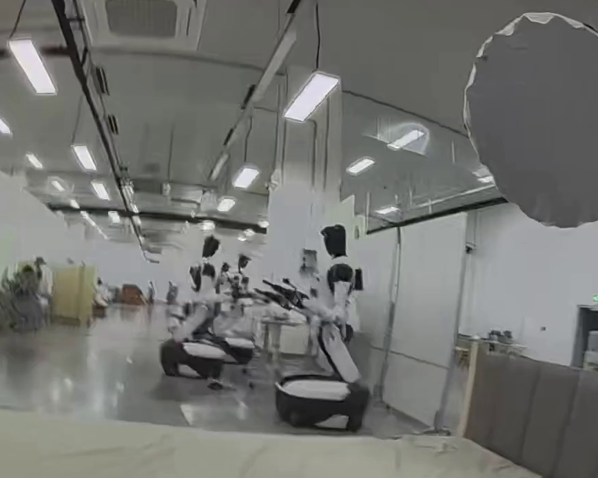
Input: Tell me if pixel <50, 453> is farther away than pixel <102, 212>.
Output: no
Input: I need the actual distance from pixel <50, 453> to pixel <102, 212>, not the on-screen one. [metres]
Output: I get 8.05 meters.
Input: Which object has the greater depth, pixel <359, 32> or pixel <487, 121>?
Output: Pixel <359, 32> is further away.
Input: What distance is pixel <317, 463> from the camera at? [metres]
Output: Its depth is about 0.94 meters.
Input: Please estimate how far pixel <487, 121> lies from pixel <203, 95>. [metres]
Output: That's roughly 7.26 meters.
